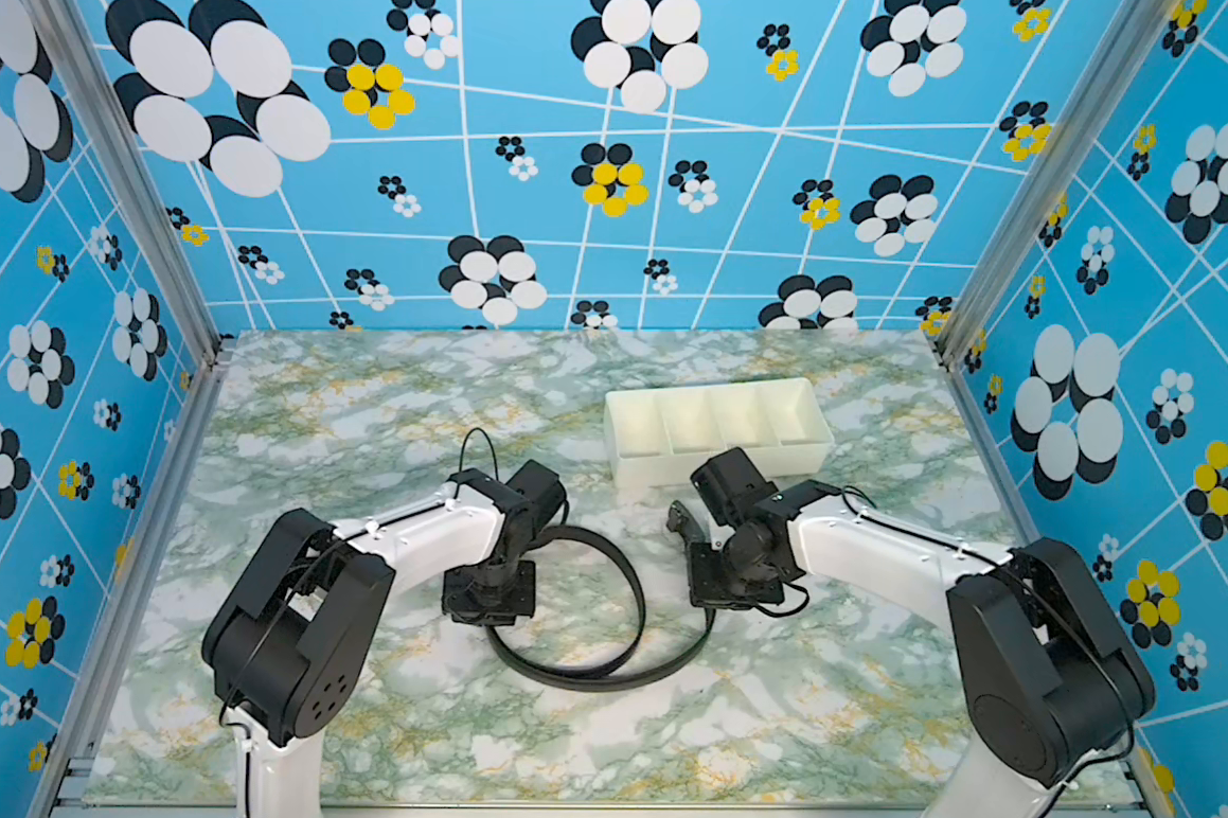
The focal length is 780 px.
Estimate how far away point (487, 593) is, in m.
0.81
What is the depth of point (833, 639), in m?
0.93
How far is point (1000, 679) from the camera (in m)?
0.48
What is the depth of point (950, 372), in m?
1.26
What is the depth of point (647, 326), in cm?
126.2
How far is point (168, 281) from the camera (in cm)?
115.1
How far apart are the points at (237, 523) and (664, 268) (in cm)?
70.6
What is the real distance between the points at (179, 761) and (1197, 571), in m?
1.09
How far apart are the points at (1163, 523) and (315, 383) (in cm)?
109.0
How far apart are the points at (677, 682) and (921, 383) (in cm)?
62.4
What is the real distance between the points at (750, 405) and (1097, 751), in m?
0.67
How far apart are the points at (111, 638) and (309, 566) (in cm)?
58.6
